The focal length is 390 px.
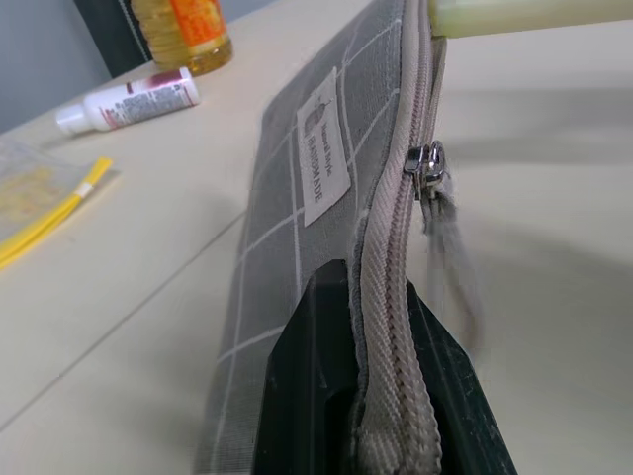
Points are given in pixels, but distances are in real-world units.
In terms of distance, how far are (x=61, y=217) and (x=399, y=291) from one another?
31.3 centimetres

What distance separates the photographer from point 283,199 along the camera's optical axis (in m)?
0.144

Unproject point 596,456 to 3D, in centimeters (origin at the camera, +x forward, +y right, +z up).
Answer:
(11.7, 8.4, -6.6)

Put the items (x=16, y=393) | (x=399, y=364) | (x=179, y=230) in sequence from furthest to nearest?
(x=179, y=230) > (x=16, y=393) > (x=399, y=364)

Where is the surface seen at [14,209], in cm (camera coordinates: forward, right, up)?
(31.6, -24.7, 2.4)

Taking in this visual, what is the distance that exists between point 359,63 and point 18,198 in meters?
0.333

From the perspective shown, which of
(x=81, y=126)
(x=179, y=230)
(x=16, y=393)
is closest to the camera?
(x=16, y=393)

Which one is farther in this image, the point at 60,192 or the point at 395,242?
the point at 60,192

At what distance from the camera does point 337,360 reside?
0.204 ft

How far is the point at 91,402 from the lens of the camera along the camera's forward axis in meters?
0.172

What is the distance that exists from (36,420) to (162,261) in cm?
9.9

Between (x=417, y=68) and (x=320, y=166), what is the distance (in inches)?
1.64

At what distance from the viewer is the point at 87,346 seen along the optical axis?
0.648ft

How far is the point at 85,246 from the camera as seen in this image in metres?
0.267

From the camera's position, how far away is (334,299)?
0.231 ft

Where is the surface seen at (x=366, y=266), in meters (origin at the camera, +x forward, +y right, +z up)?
(0.069, 0.009, -0.005)

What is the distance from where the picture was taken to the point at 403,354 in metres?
0.062

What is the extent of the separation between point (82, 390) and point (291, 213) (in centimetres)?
13.3

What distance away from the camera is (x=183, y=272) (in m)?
0.227

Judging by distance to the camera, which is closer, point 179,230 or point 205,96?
point 179,230

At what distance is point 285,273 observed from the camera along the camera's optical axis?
0.127 m

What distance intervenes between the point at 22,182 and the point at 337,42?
33.5cm

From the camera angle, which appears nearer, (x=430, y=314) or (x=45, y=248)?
(x=430, y=314)
